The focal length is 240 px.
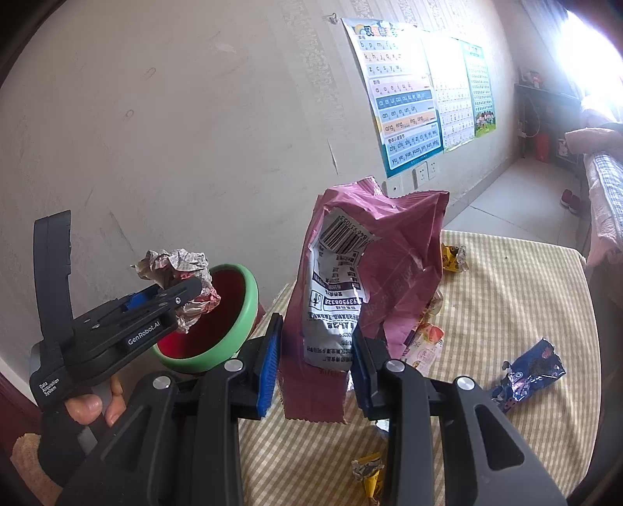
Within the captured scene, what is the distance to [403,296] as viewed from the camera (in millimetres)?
118

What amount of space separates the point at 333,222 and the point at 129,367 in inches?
34.70

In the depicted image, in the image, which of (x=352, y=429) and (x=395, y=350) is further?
(x=352, y=429)

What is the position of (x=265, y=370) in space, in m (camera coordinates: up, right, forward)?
(-0.038, -0.016, 0.077)

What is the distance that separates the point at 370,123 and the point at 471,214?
0.846 metres

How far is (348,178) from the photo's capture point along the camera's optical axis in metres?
0.705

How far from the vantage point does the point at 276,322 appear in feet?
0.355

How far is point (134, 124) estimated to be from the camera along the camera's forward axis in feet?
1.165

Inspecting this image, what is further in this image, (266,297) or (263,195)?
(266,297)

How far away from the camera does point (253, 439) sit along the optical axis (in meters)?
0.226

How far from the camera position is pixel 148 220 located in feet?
1.549

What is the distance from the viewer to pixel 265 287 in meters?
0.728

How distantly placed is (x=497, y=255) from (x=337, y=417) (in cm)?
38.4

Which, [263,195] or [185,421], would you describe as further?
[263,195]

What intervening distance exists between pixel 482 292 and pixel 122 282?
0.781 meters

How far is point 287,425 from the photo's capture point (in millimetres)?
235

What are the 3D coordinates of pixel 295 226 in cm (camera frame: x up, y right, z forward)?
(10.4, -4.6, 69.0)
